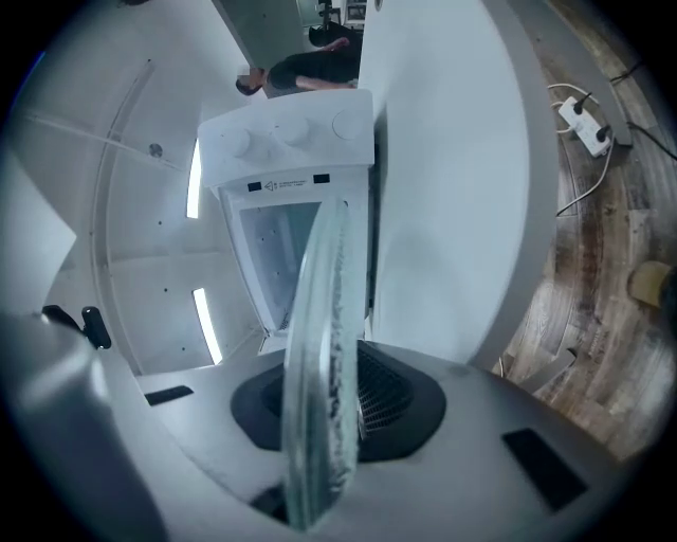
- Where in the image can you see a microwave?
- [286, 237]
